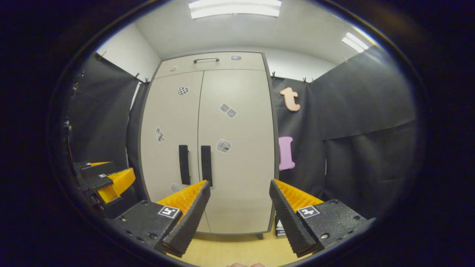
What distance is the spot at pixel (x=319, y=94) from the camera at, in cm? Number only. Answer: 98.0
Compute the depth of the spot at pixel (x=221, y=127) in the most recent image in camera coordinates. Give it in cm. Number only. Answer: 38.2
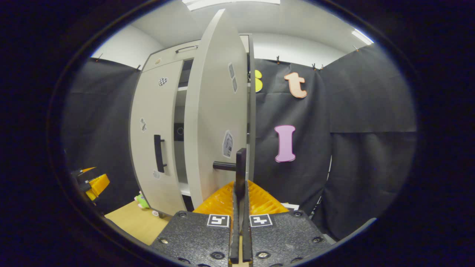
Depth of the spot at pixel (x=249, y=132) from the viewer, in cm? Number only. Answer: 33.0
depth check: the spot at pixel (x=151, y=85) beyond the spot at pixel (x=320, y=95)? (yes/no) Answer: no
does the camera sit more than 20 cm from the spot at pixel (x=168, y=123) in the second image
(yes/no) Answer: yes
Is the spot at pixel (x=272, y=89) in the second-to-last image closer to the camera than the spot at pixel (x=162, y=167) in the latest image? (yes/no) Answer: no
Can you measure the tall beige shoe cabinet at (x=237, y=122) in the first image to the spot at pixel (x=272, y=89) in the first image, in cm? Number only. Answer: 20.0
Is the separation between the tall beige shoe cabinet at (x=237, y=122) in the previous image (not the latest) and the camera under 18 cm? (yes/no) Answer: no
